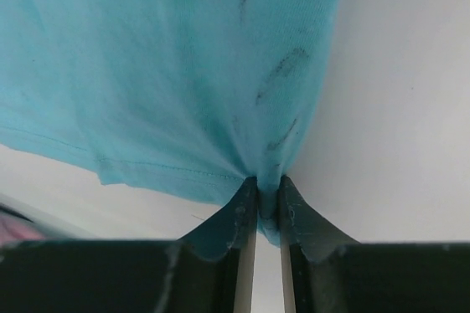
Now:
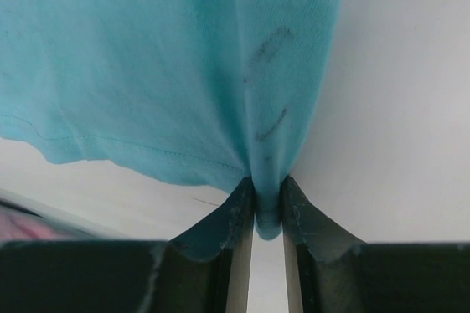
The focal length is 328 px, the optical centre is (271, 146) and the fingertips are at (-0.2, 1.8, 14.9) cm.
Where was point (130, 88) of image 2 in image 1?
[135, 114]
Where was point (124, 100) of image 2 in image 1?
[132, 126]
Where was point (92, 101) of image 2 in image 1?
[104, 125]
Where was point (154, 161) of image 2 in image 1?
[165, 178]
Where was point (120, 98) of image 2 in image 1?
[128, 124]
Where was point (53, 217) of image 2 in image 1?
[44, 222]
